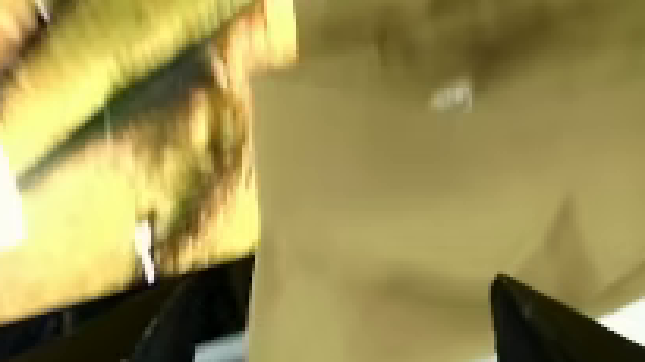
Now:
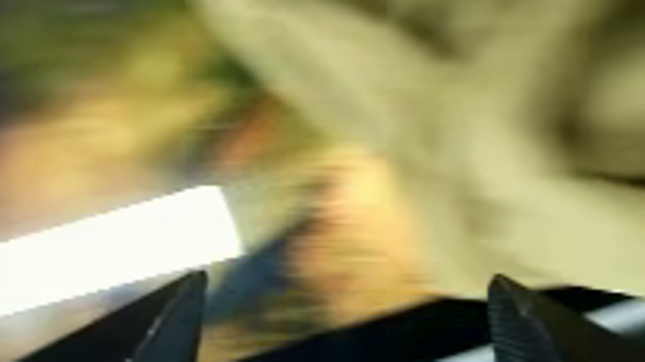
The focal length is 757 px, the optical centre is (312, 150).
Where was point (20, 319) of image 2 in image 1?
out of view
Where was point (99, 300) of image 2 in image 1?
out of view
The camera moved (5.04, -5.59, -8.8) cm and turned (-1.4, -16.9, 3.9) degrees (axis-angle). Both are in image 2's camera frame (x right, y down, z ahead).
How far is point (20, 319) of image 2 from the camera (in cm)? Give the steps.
Match in image 1: out of view, so can't triangulate
Depth ≈ 40.9 cm
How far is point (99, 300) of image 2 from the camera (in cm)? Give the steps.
Match in image 1: out of view, so can't triangulate
Depth ≈ 40.3 cm
